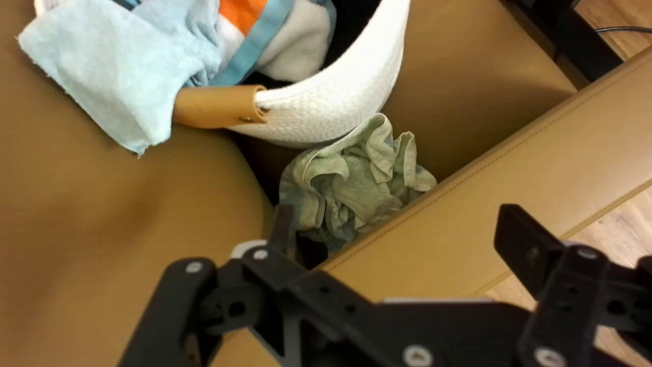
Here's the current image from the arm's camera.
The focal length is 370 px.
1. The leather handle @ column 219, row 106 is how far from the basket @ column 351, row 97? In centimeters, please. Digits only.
11.8
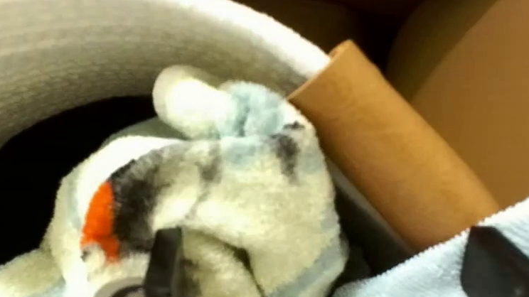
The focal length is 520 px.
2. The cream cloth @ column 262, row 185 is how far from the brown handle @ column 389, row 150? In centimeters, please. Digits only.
3.9
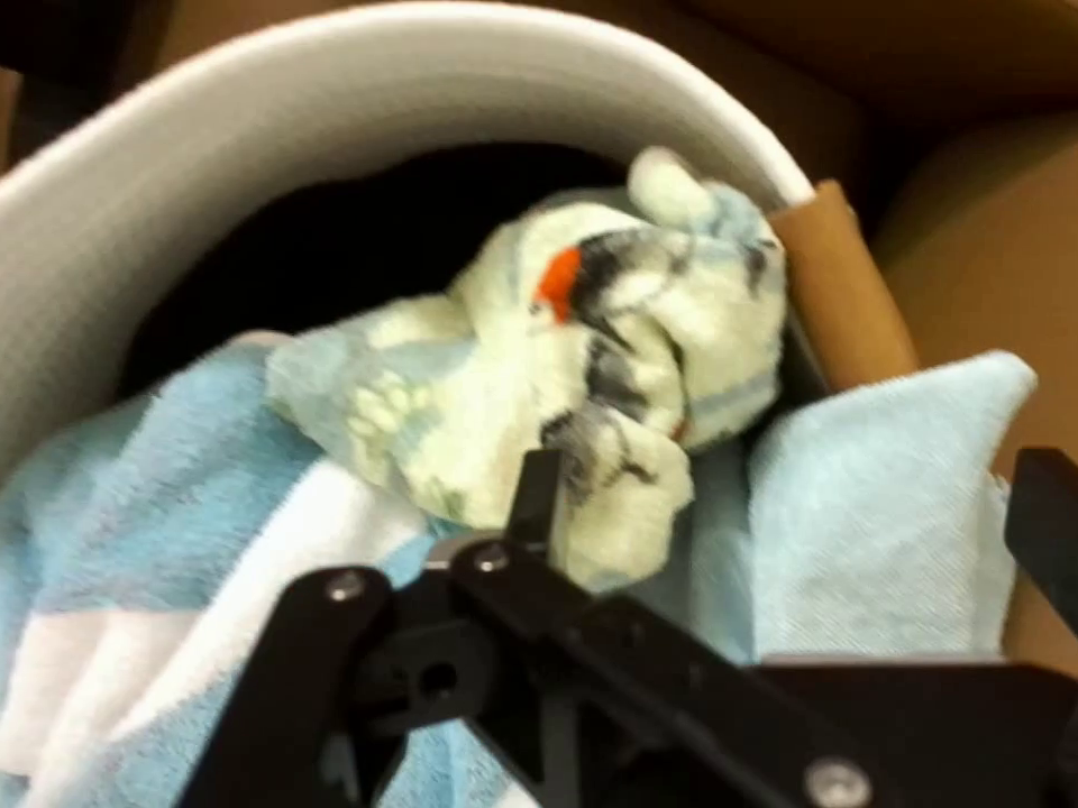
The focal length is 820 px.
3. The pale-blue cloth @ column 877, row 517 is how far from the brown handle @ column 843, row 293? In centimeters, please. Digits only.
7.2
